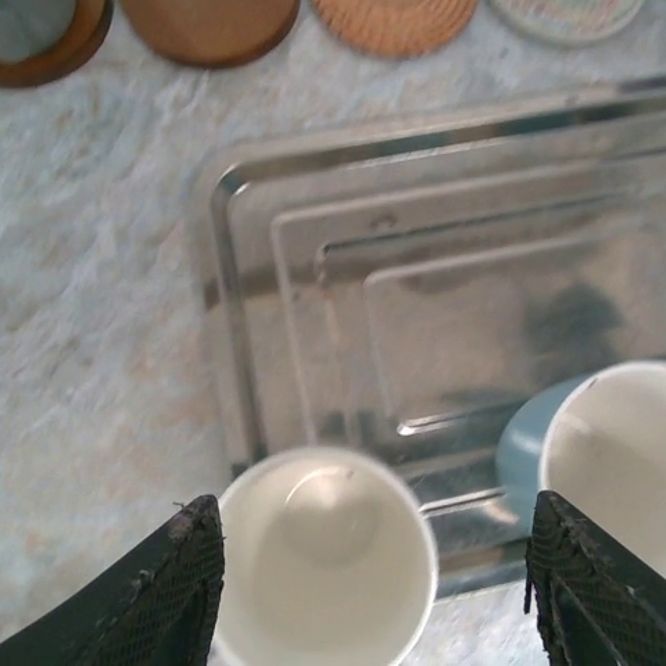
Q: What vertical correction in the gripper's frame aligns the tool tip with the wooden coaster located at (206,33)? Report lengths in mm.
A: up by 84
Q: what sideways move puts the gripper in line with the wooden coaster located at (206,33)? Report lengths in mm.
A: left by 98
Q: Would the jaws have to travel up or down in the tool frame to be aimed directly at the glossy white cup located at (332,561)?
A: down
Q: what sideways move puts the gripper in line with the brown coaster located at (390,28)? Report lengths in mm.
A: right by 10
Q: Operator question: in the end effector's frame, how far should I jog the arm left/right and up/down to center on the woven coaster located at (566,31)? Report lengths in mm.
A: right by 118, then up by 87
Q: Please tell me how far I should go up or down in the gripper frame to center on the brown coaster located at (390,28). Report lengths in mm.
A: up by 88
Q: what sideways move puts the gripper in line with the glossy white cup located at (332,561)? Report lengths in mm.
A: left by 21
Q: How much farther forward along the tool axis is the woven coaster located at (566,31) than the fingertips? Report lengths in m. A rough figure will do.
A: 0.31
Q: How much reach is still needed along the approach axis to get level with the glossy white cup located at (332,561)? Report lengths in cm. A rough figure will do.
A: 12
